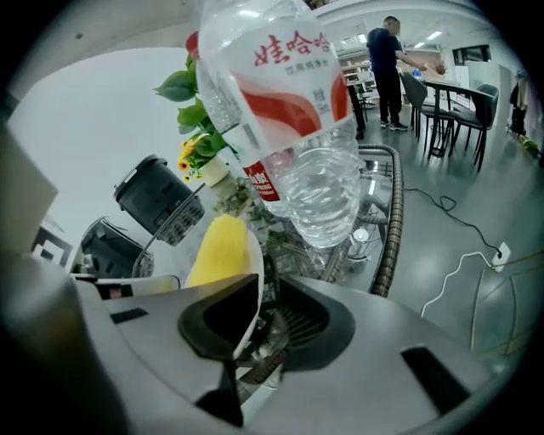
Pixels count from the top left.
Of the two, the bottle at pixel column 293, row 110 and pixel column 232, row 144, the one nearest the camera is the bottle at pixel column 293, row 110.
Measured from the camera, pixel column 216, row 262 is 12.6 centimeters away.
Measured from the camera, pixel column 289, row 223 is 17.9 centimeters away.
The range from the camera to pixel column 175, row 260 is 25.5 centimeters.
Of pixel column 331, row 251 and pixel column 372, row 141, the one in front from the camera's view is pixel column 331, row 251.
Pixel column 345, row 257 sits 11.4 centimeters from the camera.
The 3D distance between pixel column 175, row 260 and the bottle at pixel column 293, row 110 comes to 35.1 centimeters.
